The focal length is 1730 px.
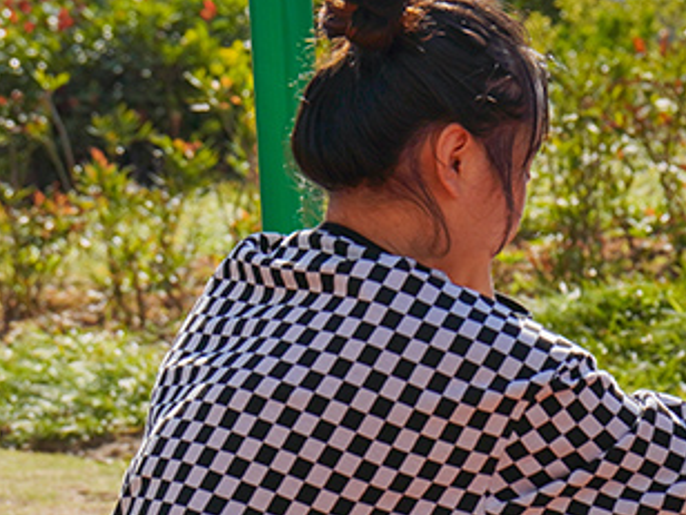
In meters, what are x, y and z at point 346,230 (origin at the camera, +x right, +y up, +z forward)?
(0.00, 0.03, 2.25)

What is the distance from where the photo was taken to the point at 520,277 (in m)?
7.54

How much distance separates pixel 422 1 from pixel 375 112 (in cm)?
18

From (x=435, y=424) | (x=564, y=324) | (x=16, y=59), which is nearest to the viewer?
(x=435, y=424)

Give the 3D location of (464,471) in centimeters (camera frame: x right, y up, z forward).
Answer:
(15, -26, 212)

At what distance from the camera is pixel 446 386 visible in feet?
6.88

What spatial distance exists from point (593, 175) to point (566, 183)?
122 mm

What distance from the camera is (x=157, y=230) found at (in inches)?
323

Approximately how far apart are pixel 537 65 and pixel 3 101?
8949 mm

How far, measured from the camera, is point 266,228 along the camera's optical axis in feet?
10.3

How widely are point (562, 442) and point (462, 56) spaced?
51 centimetres

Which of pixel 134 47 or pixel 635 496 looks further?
pixel 134 47

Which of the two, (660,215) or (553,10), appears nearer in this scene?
(660,215)

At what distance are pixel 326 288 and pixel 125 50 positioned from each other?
9306mm

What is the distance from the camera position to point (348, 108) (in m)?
2.25

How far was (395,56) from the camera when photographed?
2.26 m

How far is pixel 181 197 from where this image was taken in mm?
8511

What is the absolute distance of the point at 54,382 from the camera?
24.3 feet

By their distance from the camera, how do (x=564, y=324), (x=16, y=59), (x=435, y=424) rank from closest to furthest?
(x=435, y=424)
(x=564, y=324)
(x=16, y=59)

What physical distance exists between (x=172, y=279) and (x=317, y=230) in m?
5.97

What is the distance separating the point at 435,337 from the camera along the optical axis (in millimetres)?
2111

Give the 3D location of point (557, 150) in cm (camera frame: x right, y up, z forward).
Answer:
(91, 46, 737)

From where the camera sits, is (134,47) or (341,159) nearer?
(341,159)
